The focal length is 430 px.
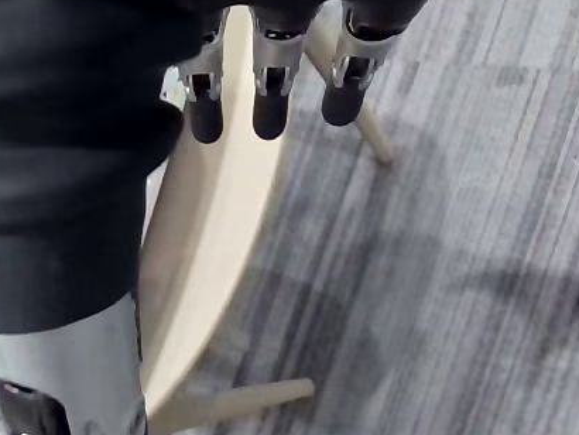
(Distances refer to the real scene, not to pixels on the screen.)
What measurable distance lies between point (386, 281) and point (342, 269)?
6.1cm

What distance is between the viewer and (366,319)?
60.5 centimetres

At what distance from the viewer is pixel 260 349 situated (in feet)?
2.111

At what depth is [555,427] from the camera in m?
0.516

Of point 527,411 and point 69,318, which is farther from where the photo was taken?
point 527,411

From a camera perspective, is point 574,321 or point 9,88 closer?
point 9,88

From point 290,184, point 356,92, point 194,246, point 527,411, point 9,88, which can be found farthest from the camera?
point 290,184

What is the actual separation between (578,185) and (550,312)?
154mm

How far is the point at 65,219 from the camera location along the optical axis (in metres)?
0.050

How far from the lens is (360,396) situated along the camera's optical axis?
0.585 metres

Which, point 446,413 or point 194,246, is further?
point 446,413

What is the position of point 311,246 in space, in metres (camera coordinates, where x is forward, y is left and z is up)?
(0.654, -0.031, -0.043)

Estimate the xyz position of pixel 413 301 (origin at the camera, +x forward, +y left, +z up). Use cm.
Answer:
(59.2, -15.9, -11.0)

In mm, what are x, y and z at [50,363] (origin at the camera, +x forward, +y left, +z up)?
(58, 35, -22)

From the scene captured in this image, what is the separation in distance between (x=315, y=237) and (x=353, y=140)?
0.515 ft

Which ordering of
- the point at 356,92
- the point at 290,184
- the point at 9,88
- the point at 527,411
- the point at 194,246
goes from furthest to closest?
the point at 290,184
the point at 527,411
the point at 194,246
the point at 356,92
the point at 9,88

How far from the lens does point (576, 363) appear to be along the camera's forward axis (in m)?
0.524

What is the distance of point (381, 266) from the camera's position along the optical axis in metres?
0.615

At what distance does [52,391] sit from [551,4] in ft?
2.411

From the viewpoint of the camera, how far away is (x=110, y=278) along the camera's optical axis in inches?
2.34

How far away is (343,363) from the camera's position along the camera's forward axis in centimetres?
60.1

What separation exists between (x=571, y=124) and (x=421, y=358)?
0.337 meters

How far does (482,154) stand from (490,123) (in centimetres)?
4.3
